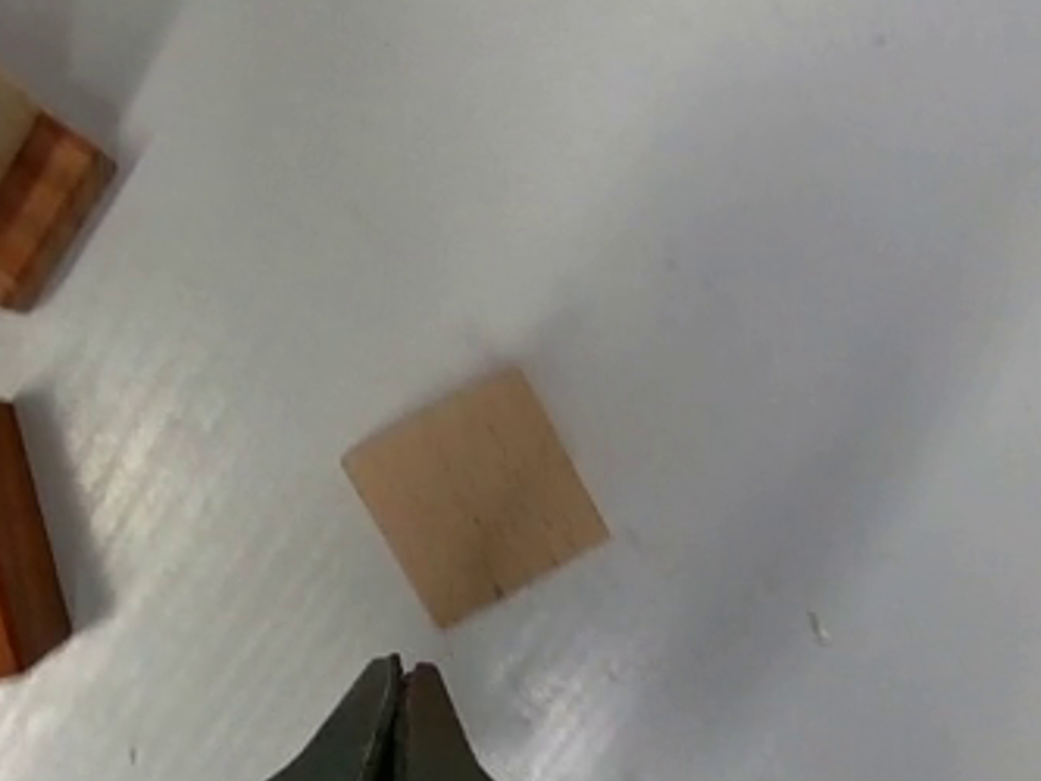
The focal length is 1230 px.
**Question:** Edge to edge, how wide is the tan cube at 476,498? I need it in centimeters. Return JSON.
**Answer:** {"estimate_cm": 3.2}

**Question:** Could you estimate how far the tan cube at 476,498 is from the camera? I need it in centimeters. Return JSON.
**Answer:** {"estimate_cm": 19.5}

